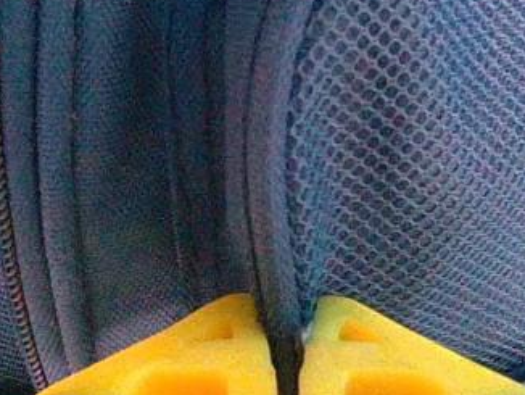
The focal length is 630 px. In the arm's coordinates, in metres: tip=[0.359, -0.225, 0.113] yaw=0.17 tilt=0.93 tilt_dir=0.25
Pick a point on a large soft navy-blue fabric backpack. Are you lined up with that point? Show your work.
Large soft navy-blue fabric backpack: at (163, 15)
Where the gripper would land if it went straight down: (180, 273)
Offset right in the picture ≈ 0.007 m (measured parallel to the ground, though from here the point appears left of the landing spot)
Offset up in the picture ≈ 0.041 m
Picture right, in the arm's axes = (cos(yaw), sin(yaw)) = (cos(0.17), sin(0.17)) = (0.986, 0.169)
Picture up, in the arm's axes = (-sin(yaw), cos(yaw)) = (-0.169, 0.986)
Move = offset right × picture right + offset up × picture up = 0.007 × (0.986, 0.169) + 0.041 × (-0.169, 0.986) = (0.000, 0.042) m
Target = tip + move = (0.359, -0.225) + (0.000, 0.042) = (0.359, -0.183) m
Distance to move = √(0.000² + 0.042²) = 0.042 m
Lined up (within 0.02 m)? 0.042 ≥ 0.02, so no
